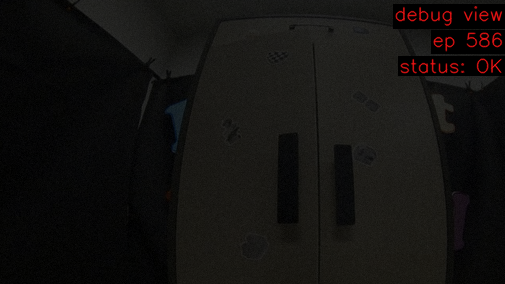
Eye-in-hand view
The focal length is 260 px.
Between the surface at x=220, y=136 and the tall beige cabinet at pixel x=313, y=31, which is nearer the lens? the surface at x=220, y=136
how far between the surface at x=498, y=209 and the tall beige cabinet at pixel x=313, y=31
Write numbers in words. thirty-nine inches
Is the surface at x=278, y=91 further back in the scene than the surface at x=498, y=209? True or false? false
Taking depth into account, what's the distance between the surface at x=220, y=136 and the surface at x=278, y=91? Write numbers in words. five inches
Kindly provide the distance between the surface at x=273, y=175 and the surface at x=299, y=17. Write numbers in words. eighteen inches
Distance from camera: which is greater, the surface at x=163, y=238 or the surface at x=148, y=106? the surface at x=148, y=106
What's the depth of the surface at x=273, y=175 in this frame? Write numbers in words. fifteen inches
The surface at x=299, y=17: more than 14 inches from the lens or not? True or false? true
